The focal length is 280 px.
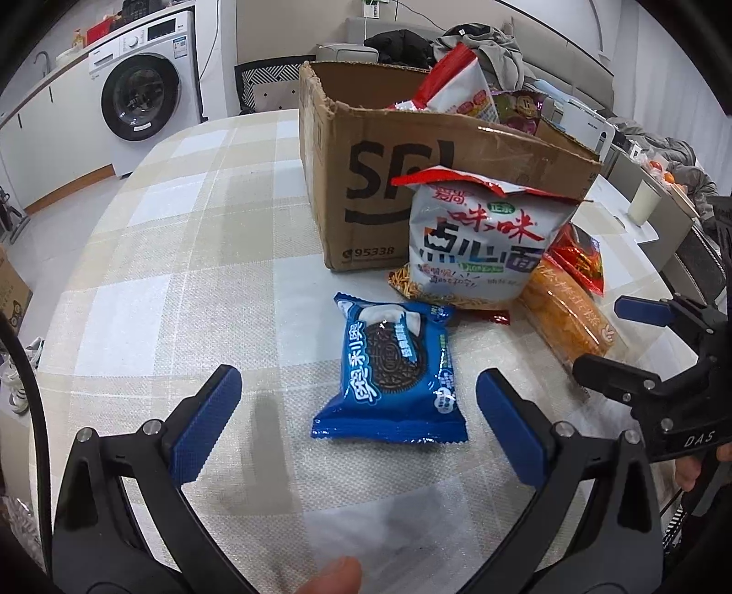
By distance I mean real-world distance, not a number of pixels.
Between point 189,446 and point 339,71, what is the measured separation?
0.289m

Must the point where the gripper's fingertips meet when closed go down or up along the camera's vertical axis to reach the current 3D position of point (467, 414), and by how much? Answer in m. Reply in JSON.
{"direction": "down", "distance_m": 0.037}

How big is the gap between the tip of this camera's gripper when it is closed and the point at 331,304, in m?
0.061

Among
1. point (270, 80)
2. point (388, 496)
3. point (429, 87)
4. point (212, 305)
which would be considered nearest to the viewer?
point (388, 496)

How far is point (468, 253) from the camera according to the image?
0.129m

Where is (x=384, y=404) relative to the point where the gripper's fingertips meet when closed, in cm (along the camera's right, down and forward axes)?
(1.2, 1.7, -1.4)

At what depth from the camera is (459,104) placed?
124mm

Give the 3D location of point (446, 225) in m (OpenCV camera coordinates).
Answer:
(0.041, -0.028, 0.123)

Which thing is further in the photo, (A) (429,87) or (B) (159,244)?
(B) (159,244)

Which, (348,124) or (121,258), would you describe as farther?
(121,258)

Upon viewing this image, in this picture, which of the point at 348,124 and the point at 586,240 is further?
the point at 586,240

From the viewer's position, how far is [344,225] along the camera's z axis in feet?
0.534

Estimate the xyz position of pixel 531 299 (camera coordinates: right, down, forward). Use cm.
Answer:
(11.8, 0.8, 16.5)

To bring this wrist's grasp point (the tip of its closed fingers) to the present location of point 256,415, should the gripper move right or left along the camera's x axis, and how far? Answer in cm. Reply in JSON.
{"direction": "left", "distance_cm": 5.6}

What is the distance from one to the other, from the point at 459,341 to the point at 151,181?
409mm

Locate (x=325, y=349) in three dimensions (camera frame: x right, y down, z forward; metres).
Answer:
(-0.019, 0.038, 0.164)

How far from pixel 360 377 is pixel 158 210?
0.284 m

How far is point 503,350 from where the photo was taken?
0.531 feet

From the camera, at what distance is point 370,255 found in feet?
0.618

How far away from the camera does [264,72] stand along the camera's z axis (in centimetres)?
154.5

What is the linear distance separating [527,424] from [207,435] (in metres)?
0.103

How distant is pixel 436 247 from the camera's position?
0.132 m

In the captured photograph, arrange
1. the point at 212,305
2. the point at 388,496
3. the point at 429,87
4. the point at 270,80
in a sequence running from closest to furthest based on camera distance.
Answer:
1. the point at 388,496
2. the point at 429,87
3. the point at 212,305
4. the point at 270,80

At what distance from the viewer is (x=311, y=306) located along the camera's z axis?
18.4 cm

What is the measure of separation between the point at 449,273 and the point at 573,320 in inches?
3.62

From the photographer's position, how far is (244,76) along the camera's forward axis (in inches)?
59.46

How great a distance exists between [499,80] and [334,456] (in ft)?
6.737
